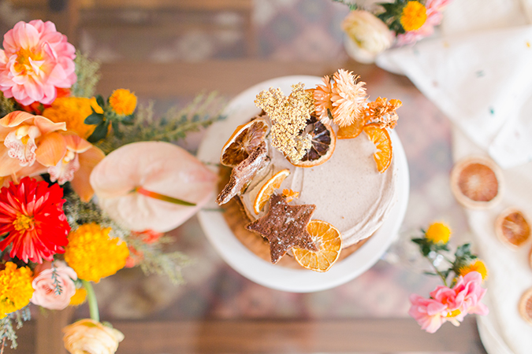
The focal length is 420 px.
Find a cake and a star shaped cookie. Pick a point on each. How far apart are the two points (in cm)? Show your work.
Cake: at (314, 168), depth ≈ 46.1 cm
Star shaped cookie: at (284, 226), depth ≈ 42.7 cm
Gap in the image plane ≈ 6.8 cm
Depth gap = 46.1 - 42.7 = 3.4 cm
Straight-line distance = sqrt(gap in the image plane^2 + depth gap^2) = sqrt(6.8^2 + 3.4^2) = 7.6 cm
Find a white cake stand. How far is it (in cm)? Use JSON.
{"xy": [262, 266], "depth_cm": 56.0}
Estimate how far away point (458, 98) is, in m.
0.68
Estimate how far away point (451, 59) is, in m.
0.67
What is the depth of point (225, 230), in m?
0.56
